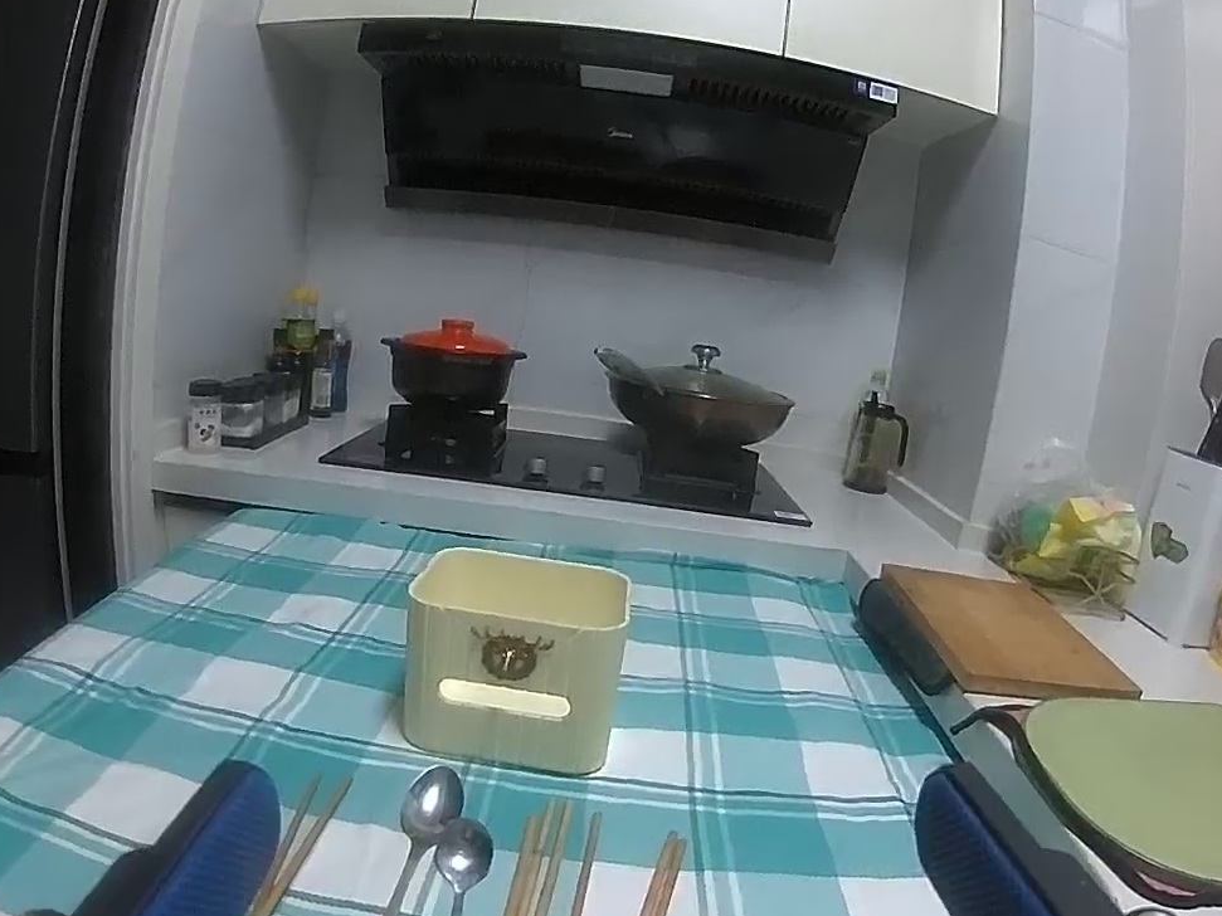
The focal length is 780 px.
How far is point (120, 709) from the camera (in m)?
0.534
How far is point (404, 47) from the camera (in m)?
1.035
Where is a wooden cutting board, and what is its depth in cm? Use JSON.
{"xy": [1001, 639], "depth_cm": 71.2}
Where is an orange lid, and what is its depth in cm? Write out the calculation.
Location: (456, 332)
Opposite edges: (403, 336), (490, 336)
Size in the image = 490 - 403 = 87 px
Actual size ≈ 14.7 cm
Depth = focal length * actual size / size in the image = 780 * 14.7 / 87 = 131.8 cm
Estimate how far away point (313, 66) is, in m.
1.270
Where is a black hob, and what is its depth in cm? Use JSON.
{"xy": [470, 446], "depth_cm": 126.1}
